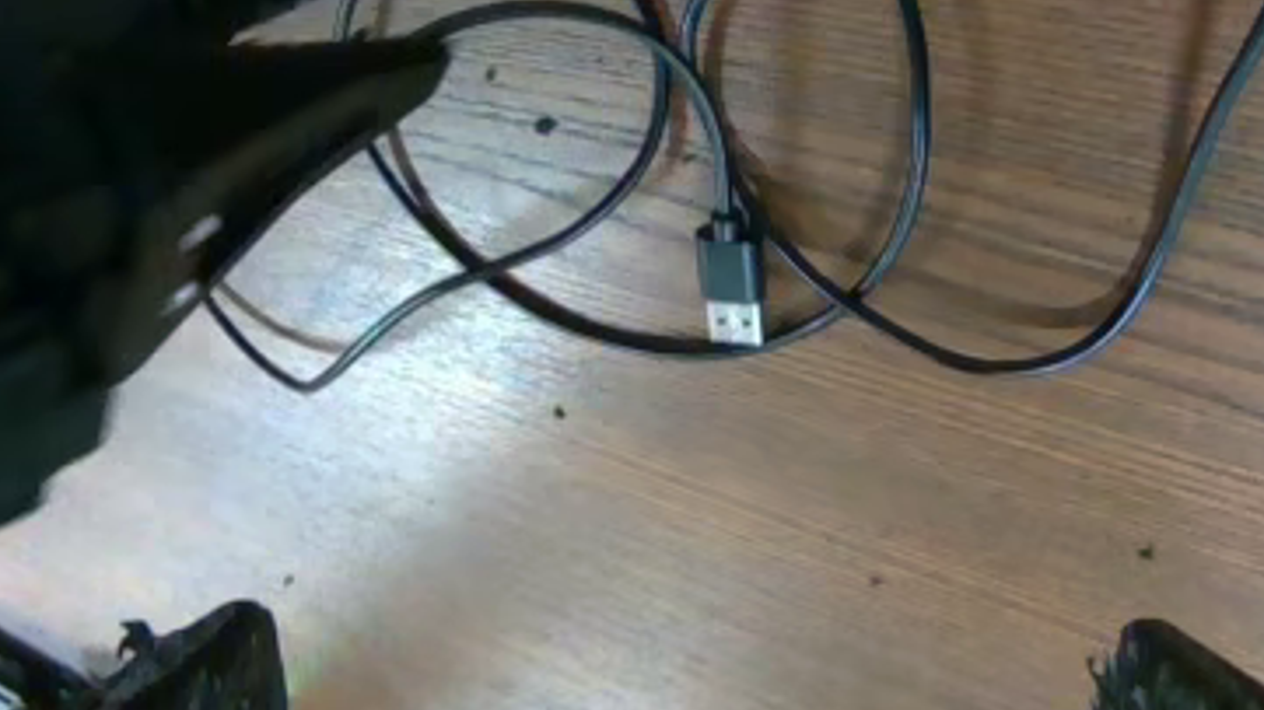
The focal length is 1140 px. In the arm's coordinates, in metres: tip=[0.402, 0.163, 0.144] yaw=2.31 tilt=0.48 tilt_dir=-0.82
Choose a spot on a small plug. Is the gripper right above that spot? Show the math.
Small plug: pixel (733, 285)
Going straight down, the gripper lands at: (1078, 142)
Error right in the image: about -0.071 m
Error up in the image: about -0.045 m
Image right, in the arm's axes = (cos(yaw), sin(yaw)) = (cos(2.31), sin(2.31)) = (-0.674, 0.739)
Image up, in the arm's axes = (-sin(yaw), cos(yaw)) = (-0.739, -0.674)
Move = error right * image right + error up * image up = -0.071 * (-0.674, 0.739) + (-0.045) * (-0.739, -0.674) = (0.081, -0.022) m
Target = tip + move = (0.402, 0.163) + (0.081, -0.022) = (0.483, 0.141) m
Distance to move = sqrt(0.081^2 + (-0.022)^2) = 0.084 m
Lined up (within 0.02 m)? 0.084 >= 0.02, so no
